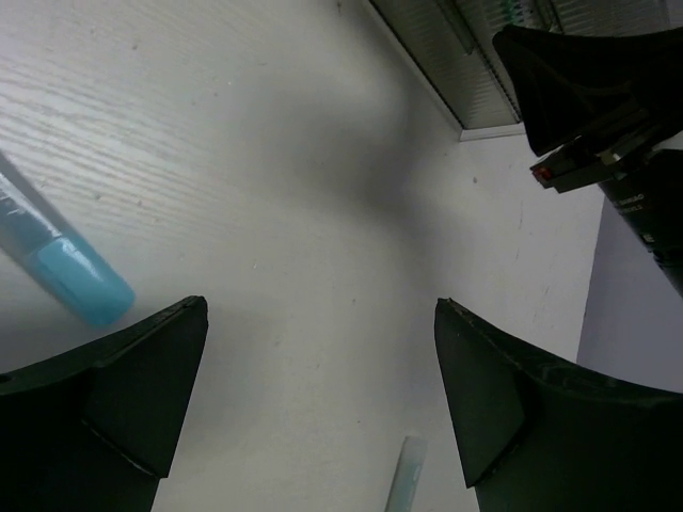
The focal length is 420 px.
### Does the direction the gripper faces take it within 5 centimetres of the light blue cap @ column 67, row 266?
no

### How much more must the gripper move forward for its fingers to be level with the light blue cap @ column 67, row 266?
About 2.6 centimetres.

